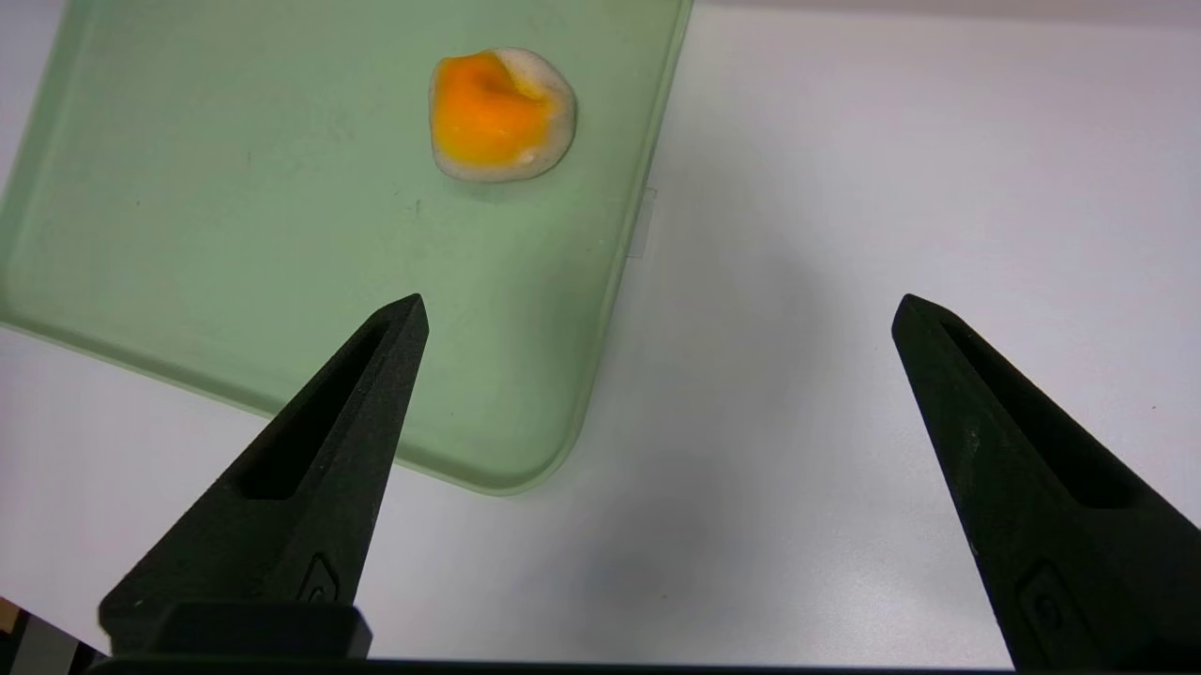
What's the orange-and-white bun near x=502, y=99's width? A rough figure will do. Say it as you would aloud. Two inches
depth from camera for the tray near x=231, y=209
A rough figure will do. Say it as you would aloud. Thirteen inches
